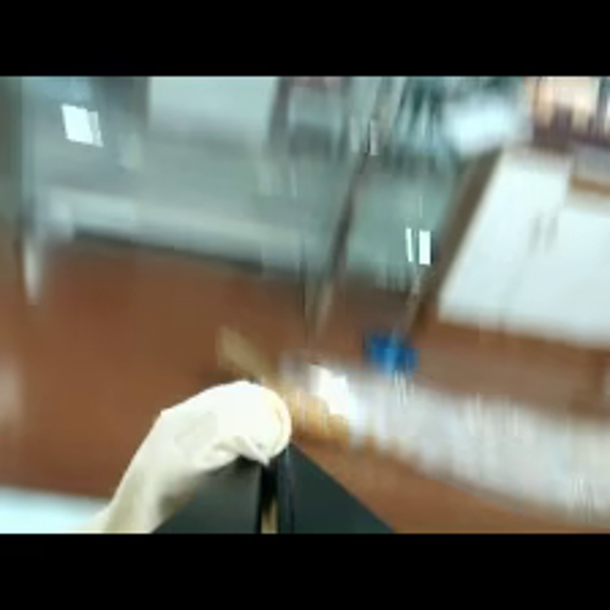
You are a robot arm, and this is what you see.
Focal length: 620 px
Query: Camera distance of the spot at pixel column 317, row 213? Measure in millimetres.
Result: 2587 mm
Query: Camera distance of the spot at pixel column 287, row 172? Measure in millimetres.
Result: 2493 mm
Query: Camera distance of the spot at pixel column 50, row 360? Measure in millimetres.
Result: 1790 mm
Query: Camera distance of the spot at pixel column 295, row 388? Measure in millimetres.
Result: 1980 mm
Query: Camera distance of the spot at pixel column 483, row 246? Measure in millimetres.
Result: 2443 mm
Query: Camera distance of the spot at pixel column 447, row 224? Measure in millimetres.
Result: 2562 mm
